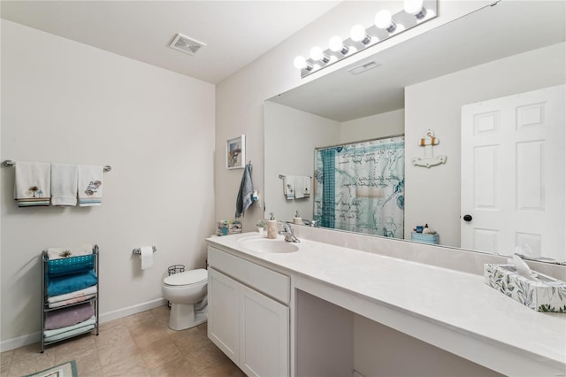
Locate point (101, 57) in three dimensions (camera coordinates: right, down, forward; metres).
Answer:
(-1.62, -1.17, 2.22)

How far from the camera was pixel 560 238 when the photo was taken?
2.99 feet

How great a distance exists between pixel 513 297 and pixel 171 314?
234 cm

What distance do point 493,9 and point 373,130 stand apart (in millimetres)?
702

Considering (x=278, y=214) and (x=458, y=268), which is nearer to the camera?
(x=458, y=268)

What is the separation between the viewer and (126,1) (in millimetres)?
1656

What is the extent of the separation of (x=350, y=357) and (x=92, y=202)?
2294 millimetres

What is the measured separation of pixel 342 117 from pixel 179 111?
1863 mm

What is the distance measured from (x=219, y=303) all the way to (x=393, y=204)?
50.9 inches

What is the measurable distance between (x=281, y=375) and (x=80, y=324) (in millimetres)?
1730

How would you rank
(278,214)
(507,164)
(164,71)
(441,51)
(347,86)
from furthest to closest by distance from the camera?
(164,71) > (278,214) > (347,86) > (441,51) > (507,164)

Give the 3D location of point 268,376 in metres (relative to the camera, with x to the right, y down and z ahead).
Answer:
(-0.08, 0.97, 1.29)

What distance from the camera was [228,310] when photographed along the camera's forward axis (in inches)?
63.1

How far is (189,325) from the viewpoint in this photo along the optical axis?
2172 millimetres

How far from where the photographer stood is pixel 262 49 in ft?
7.22

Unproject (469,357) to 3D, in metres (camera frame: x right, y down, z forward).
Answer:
(0.52, 0.47, 0.70)

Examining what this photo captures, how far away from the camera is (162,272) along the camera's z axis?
258 centimetres

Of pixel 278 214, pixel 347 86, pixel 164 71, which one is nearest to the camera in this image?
pixel 347 86

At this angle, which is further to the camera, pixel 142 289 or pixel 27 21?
pixel 142 289

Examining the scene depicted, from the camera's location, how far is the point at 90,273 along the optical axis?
2027 mm

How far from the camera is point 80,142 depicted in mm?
2135

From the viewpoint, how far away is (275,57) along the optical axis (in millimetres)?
2162

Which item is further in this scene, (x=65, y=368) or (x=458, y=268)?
(x=65, y=368)
